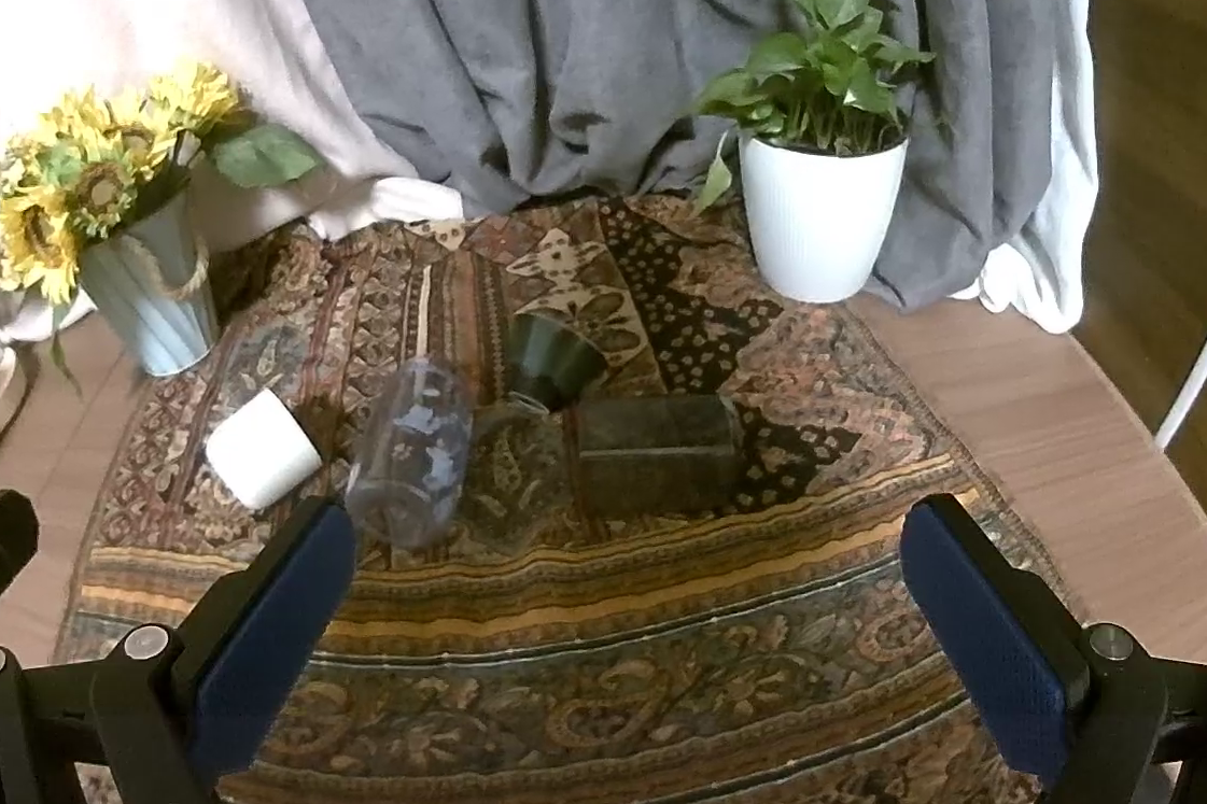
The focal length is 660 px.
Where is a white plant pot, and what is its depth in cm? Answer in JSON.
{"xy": [817, 209], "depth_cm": 49.1}
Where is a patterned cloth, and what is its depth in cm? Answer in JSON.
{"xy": [553, 738], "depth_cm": 28.3}
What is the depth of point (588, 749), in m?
0.28
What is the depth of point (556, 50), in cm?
55.4
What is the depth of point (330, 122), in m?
0.58
